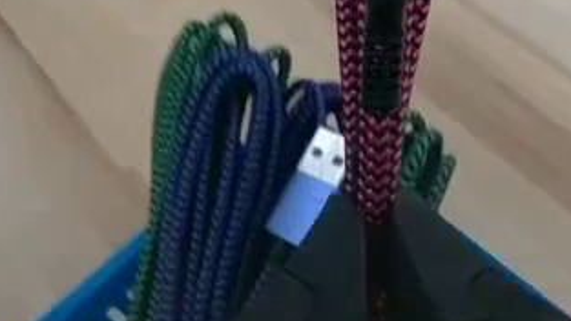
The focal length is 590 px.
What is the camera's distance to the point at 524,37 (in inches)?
9.71

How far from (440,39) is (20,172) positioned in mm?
184

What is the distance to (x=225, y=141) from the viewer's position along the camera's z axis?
144 mm

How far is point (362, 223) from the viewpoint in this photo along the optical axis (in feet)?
0.30

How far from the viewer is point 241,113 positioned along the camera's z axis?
0.477ft

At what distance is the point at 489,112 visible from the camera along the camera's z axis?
0.23 metres

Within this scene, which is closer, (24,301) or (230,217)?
(230,217)

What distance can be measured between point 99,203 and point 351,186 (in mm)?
159

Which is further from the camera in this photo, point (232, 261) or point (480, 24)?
point (480, 24)

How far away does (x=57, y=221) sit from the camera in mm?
232

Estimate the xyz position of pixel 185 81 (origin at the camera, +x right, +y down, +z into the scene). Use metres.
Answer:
(-0.025, -0.020, 0.148)

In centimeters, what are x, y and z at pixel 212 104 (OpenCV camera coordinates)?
(-1.7, -1.3, 14.2)

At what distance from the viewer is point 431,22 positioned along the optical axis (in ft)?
0.84

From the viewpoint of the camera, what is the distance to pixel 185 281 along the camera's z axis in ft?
0.46

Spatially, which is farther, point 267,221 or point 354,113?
point 267,221

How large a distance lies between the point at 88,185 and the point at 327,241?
17.6cm

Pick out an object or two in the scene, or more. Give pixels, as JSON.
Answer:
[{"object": "red cable", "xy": [376, 6]}]
